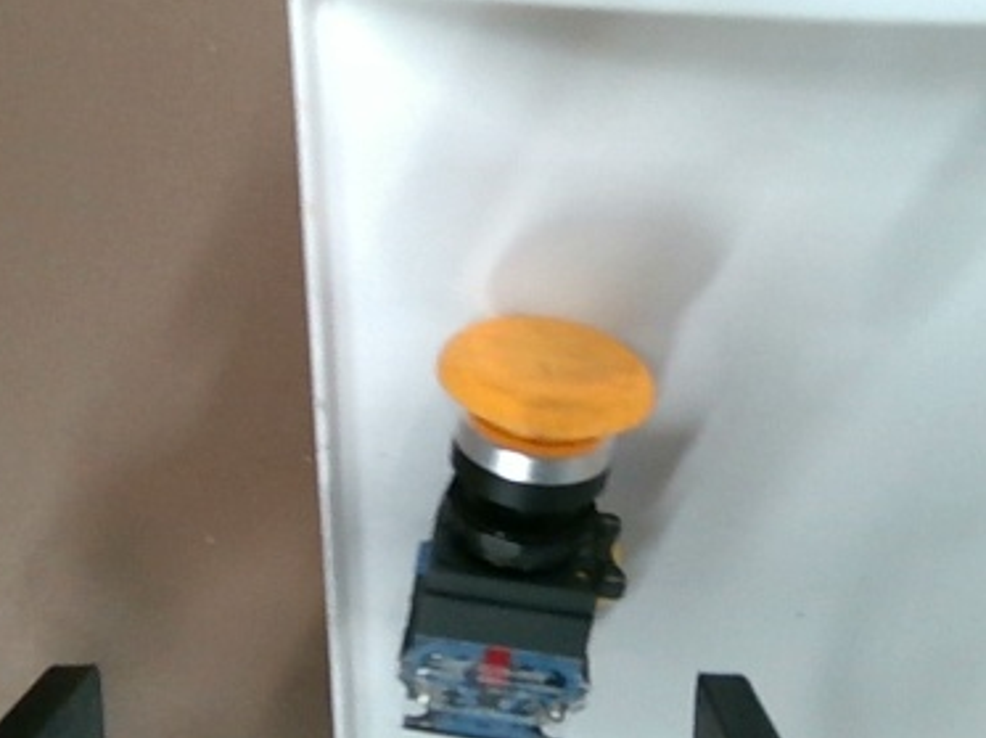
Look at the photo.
Prompt: What's the orange-yellow cap's width?
Response: The orange-yellow cap is approximately 2.3 centimeters in width.

Prompt: Along its longest axis, how long is the orange-yellow cap?
Response: The estimated length of the orange-yellow cap is 3.5 centimeters.

